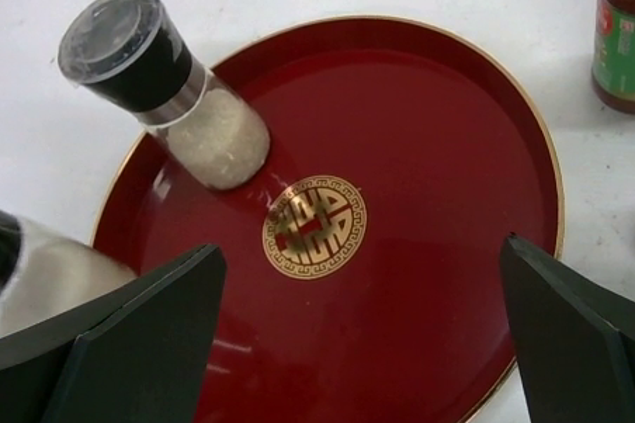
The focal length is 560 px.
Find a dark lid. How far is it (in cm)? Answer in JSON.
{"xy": [121, 49], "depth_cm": 27.3}
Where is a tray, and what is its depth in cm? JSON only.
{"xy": [363, 342], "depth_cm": 30.6}
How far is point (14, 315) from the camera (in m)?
0.250
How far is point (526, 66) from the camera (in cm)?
36.3
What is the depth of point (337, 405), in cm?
29.4
